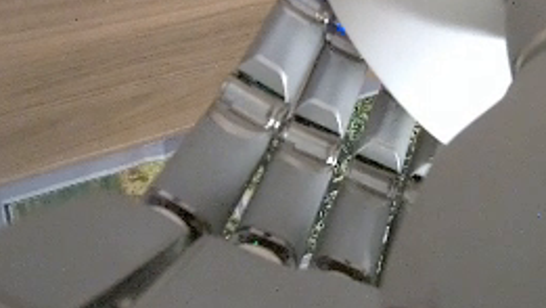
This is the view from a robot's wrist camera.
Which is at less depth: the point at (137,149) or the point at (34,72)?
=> the point at (34,72)
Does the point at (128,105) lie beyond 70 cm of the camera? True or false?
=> false
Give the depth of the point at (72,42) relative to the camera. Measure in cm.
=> about 27.7 cm
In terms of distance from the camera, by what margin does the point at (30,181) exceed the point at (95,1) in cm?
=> about 21.3 cm
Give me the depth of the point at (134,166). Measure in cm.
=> about 45.7 cm
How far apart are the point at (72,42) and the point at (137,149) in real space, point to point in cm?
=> about 17.5 cm
